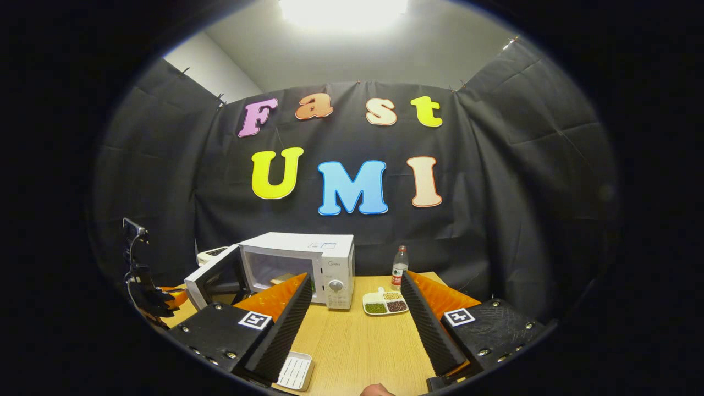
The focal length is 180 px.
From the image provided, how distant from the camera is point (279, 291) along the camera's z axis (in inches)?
4.17

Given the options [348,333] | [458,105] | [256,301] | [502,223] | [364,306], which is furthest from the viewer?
[458,105]

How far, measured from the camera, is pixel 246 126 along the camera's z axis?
0.891 metres

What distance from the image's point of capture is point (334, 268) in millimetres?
453

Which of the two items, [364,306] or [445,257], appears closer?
[364,306]

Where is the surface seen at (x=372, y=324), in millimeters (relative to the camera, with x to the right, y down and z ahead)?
(51, 371, 366)

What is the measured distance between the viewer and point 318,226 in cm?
83.4

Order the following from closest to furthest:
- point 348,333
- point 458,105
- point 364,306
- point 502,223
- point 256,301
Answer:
point 256,301 → point 348,333 → point 364,306 → point 502,223 → point 458,105

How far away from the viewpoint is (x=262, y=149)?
880 millimetres

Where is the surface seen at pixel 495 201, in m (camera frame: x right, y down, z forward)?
(0.706, -0.006, 0.674)

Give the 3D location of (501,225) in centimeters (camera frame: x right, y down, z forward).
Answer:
(71.5, 12.6, 62.8)

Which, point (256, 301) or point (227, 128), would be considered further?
point (227, 128)

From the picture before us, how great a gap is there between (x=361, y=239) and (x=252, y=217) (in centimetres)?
59.1

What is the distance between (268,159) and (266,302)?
95.0 cm

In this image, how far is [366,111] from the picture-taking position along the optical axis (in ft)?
2.931

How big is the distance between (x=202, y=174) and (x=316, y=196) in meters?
0.856

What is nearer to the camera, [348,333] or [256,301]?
[256,301]

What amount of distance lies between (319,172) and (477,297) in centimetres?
116.8

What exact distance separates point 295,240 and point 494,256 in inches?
37.12

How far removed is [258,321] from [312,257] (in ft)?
1.421

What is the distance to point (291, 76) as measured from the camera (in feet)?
5.864

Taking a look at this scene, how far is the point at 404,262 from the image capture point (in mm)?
607

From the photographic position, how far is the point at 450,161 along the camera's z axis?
832mm
